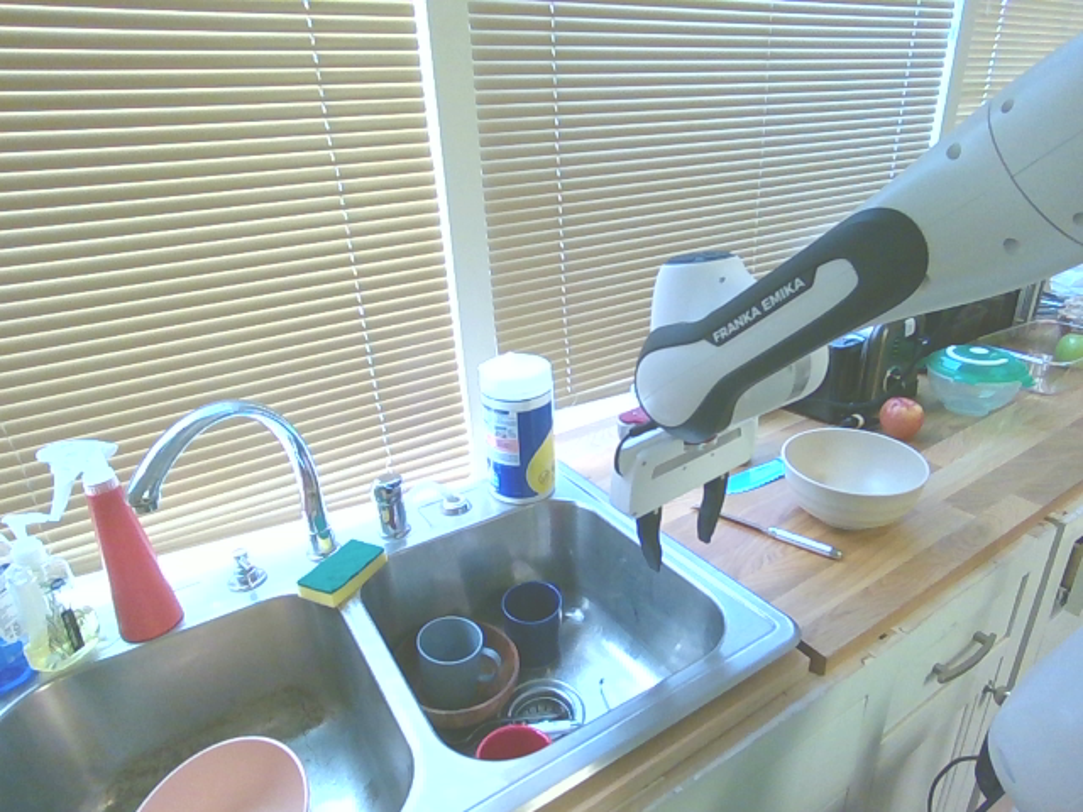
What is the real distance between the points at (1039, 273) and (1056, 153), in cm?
7.3
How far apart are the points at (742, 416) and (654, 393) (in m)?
0.075
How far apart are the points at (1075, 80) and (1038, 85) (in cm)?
2.0
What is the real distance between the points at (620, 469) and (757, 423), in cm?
18.5
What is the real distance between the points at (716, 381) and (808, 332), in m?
0.082
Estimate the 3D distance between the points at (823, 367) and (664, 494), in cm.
21.0
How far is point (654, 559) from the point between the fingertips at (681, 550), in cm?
5.4
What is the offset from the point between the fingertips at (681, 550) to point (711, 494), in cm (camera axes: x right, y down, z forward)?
3.3, -6.7, -1.2
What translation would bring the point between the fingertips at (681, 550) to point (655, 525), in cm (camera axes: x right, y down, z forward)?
-4.0, -4.1, -6.2
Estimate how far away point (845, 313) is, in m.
0.420
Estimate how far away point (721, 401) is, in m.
0.508
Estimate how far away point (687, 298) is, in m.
0.617
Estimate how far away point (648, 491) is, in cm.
68.5
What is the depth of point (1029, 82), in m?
0.364
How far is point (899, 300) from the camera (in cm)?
40.6
